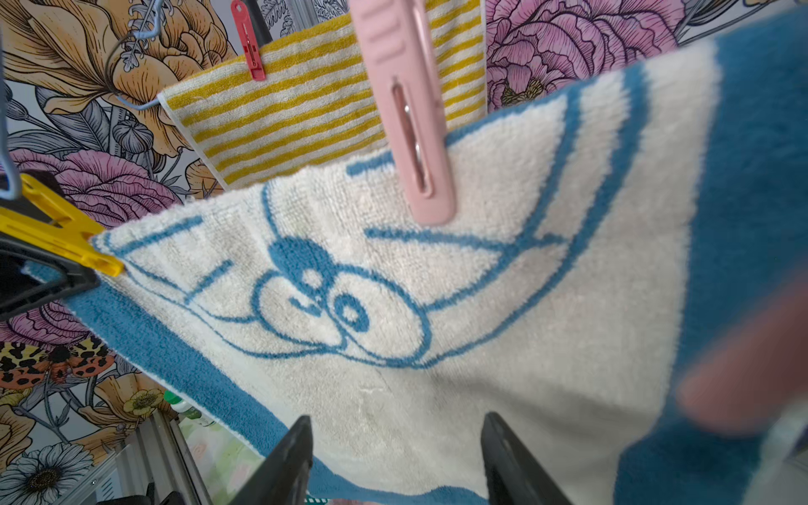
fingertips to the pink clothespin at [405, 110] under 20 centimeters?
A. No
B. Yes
B. Yes

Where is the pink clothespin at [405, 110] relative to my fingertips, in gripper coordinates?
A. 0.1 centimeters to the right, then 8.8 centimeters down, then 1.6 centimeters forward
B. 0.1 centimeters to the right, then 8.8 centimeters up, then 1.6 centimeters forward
B. 0.1 centimeters to the right, then 8.8 centimeters up, then 1.6 centimeters forward

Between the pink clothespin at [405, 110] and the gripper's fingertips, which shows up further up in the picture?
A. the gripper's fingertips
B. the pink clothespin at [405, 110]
B. the pink clothespin at [405, 110]

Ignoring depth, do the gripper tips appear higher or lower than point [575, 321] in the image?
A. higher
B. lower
B. lower

